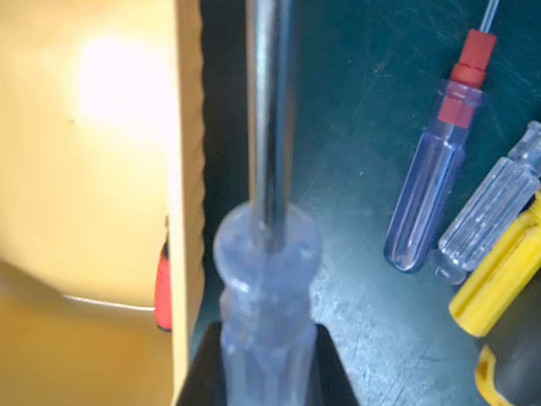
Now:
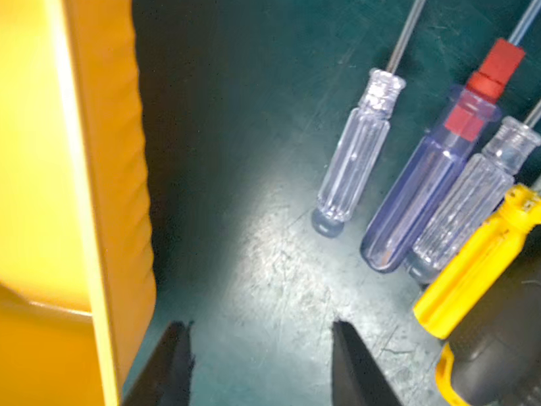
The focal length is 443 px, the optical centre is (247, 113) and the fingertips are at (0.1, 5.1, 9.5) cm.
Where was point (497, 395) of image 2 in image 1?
[539, 395]
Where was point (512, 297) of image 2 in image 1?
out of view
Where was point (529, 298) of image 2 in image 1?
out of view
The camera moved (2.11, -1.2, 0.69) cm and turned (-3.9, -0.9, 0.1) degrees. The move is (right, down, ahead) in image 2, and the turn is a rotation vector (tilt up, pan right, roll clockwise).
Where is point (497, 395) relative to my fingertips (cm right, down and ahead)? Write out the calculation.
In image 1: (539, 395)
Lens distortion: small
Corrected for the turn = (539, 395) rotated by (3.9, 0.9, -0.1) degrees = (538, 356)
Parallax in x = 538 - 497 = 41 px
Pixels from centre = 538 - 247 = 291 px
Depth = (focal length * move right - pixels from centre * move ahead) / parallax = (443 * 2.11 - 291 * 0.69) / 41 = (934.73 - 200.79) / 41 = 733.94 / 41 = 17.9 cm
Right of the camera: about 10.1 cm
Down from the camera: about 10.6 cm
From the fingertips = (right, down, depth) - fingertips = (10.1, 10.6, 17.9) - (0.1, 5.1, 9.5) = (10.0, 5.5, 8.4) cm
Is that point where the fingertips would close? no
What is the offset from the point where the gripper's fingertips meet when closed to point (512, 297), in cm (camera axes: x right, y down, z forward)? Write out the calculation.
In image 1: out of view, so can't triangulate
Depth by eye: about 17.2 cm
Right of the camera: about 10.3 cm
Down from the camera: about 6.7 cm
From the fingertips = (right, down, depth) - fingertips = (10.3, 6.7, 17.2) - (0.1, 5.1, 9.5) = (10.2, 1.6, 7.7) cm
Is that point where the fingertips would close? no
